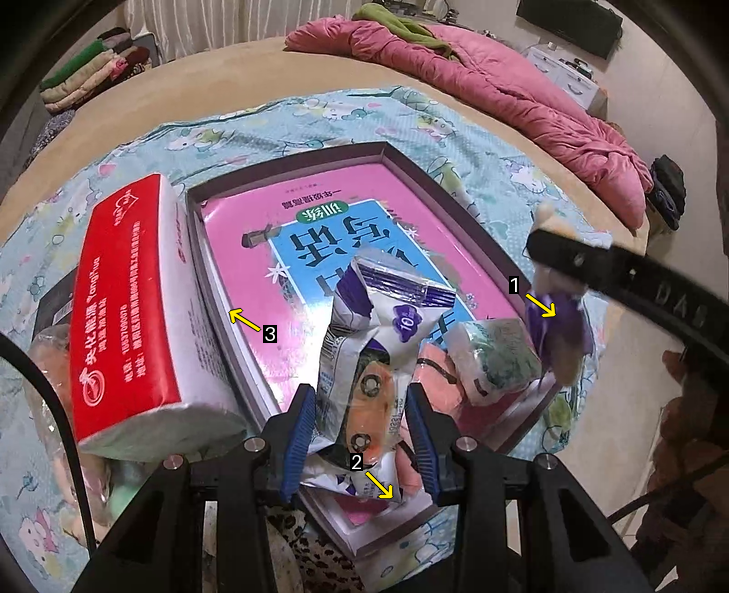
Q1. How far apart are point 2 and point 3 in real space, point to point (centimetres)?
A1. 15.6

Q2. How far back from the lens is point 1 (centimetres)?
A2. 10.7

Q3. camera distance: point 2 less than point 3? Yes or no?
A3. Yes.

